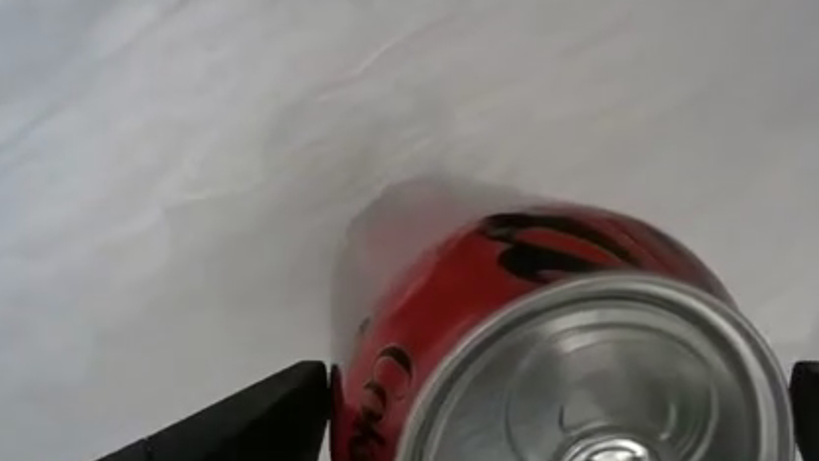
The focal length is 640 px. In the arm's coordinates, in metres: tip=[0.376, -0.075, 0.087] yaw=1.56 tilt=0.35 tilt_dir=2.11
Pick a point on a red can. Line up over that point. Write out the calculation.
Red can: at (459, 249)
Where the gripper would land: (553, 388)
Gap right in the image ≈ -0.015 m
Gap up in the image ≈ 0.024 m
Image right, in the arm's axes = (cos(yaw), sin(yaw)) = (cos(1.56), sin(1.56)) = (0.011, 1.000)
Image up, in the arm's axes = (-sin(yaw), cos(yaw)) = (-1.000, 0.011)
Move = gap right * image right + gap up * image up = -0.015 * (0.011, 1.000) + 0.024 * (-1.000, 0.011) = (-0.024, -0.015) m
Target = tip + move = (0.376, -0.075) + (-0.024, -0.015) = (0.352, -0.090) m
Distance to move = sqrt((-0.024)^2 + (-0.015)^2) = 0.028 m
Already lined up (within 0.02 m)? 0.028 >= 0.02, so no
